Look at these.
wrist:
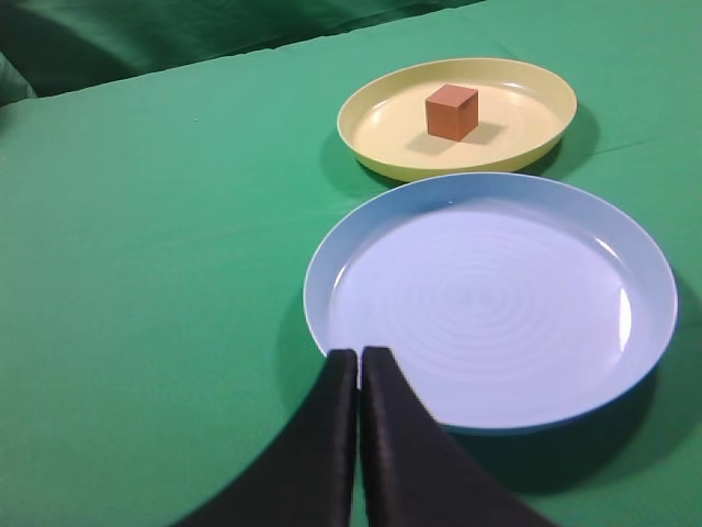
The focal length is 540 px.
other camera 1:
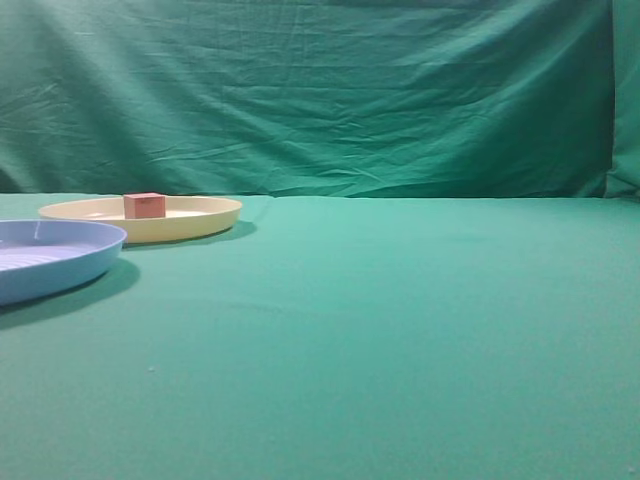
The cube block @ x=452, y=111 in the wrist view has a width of 43 millimeters.
